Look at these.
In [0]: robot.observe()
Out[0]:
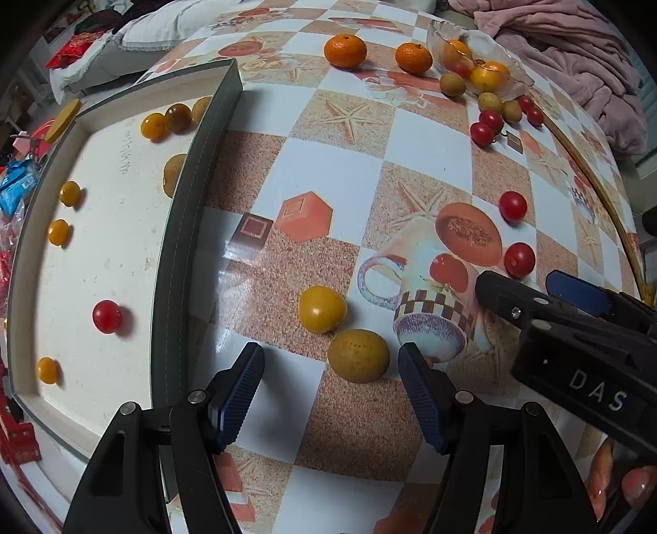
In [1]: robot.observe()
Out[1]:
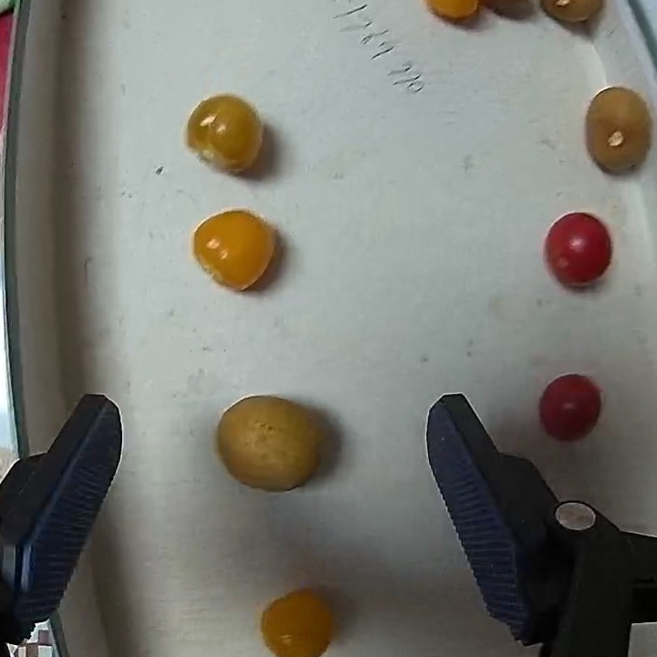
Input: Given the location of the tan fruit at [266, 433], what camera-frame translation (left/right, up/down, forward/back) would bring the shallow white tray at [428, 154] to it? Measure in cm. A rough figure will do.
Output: 5 centimeters to the left, 8 centimeters down, 4 centimeters back
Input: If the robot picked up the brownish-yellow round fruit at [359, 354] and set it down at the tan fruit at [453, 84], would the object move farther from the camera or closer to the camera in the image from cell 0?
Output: Farther
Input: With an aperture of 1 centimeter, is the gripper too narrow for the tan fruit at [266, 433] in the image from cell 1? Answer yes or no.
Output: Yes
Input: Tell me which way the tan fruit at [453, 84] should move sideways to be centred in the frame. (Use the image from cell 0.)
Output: Left
